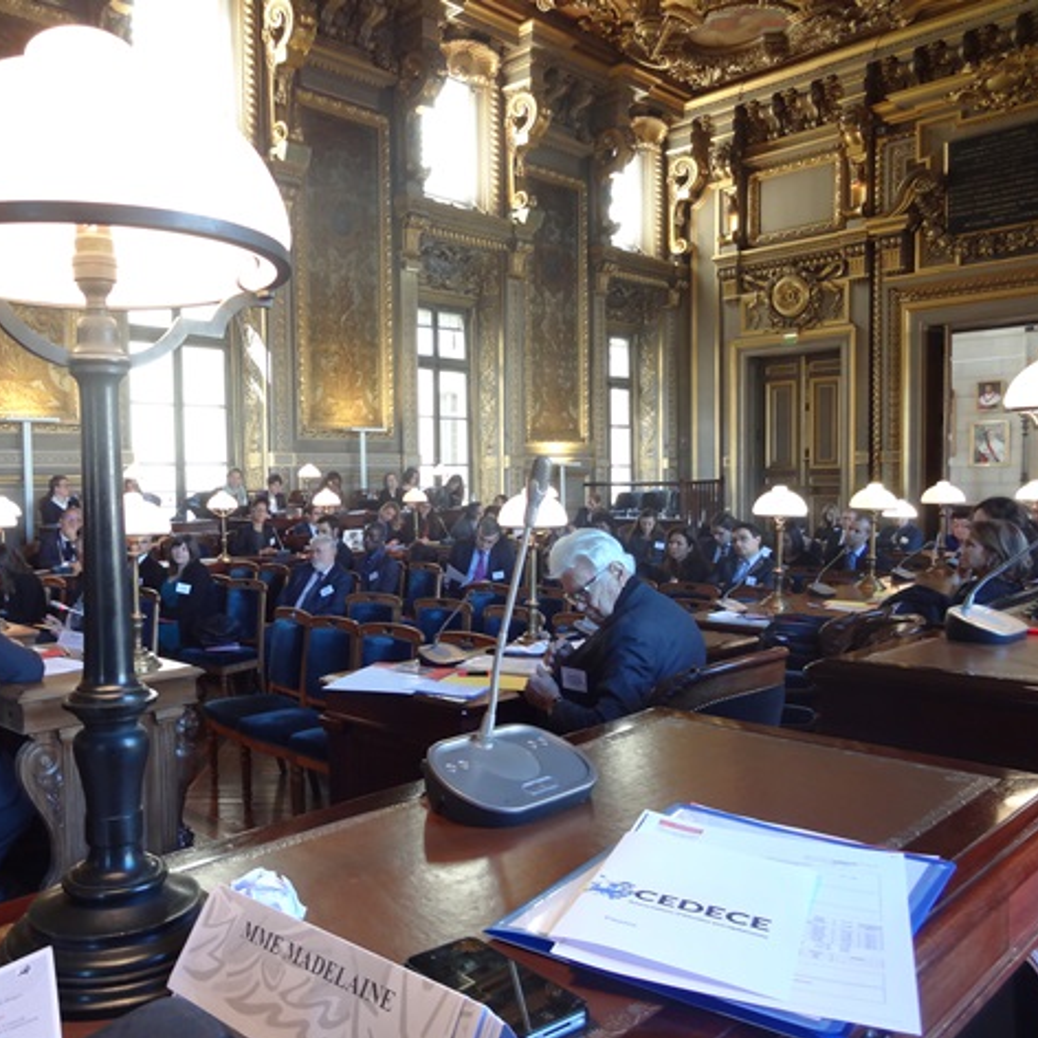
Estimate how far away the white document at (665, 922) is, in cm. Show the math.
Edges: (557, 920), (792, 983)
Real span ≈ 21.8 cm
Span in the image = √((792 - 557)² + (983 - 920)²) = 243 px
Focal length ≈ 960 px
Depth = focal length × real span / span in the image = 960 × 21.8 / 243 = 86.1 cm
